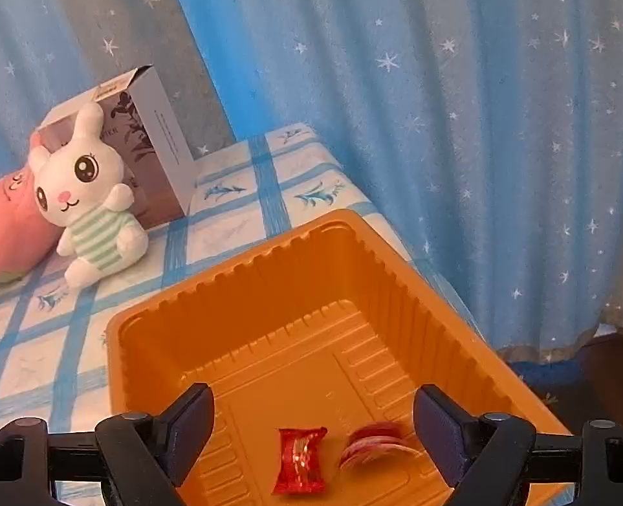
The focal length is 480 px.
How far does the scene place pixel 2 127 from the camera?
0.761 metres

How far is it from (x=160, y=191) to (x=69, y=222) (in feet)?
0.396

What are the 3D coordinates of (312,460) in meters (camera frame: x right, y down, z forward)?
(0.001, 0.123, 0.271)

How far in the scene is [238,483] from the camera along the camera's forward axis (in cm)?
28.7

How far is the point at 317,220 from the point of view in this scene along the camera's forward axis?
1.268 ft

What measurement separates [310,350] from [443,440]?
10.55 inches

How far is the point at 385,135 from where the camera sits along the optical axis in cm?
76.2

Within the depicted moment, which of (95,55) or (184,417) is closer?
(184,417)

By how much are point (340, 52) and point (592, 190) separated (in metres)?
0.540

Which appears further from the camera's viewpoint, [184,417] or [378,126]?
[378,126]

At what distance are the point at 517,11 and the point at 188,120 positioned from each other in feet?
1.781

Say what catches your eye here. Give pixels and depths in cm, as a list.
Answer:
- white bunny plush (89, 206): 48.9 cm
- orange plastic tray (410, 318): 30.1 cm

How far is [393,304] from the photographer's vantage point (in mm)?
322

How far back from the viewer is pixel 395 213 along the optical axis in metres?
0.840

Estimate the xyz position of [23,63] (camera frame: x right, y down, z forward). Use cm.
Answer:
(-51.5, -34.7, 71.4)

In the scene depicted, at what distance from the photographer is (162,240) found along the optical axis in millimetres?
566

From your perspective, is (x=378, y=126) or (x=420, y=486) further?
(x=378, y=126)

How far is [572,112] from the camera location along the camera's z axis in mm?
719
